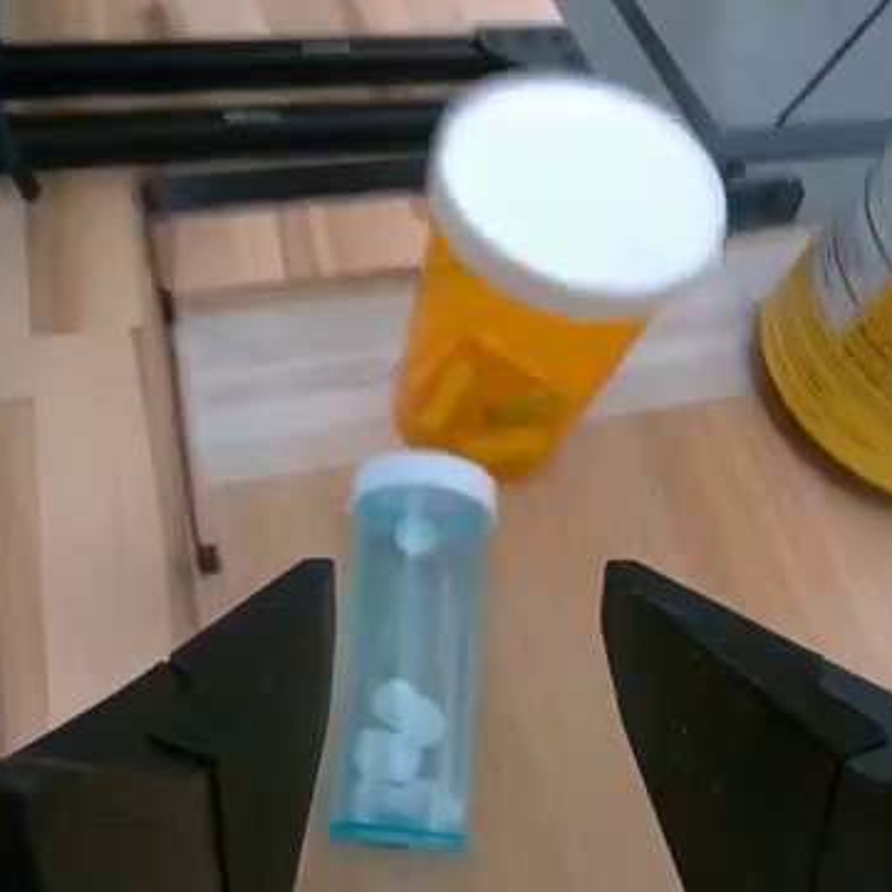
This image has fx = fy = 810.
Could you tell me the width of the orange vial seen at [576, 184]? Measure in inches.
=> 1.6 inches
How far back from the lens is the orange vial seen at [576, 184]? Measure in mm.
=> 118 millimeters
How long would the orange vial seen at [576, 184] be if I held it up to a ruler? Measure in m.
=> 0.071 meters
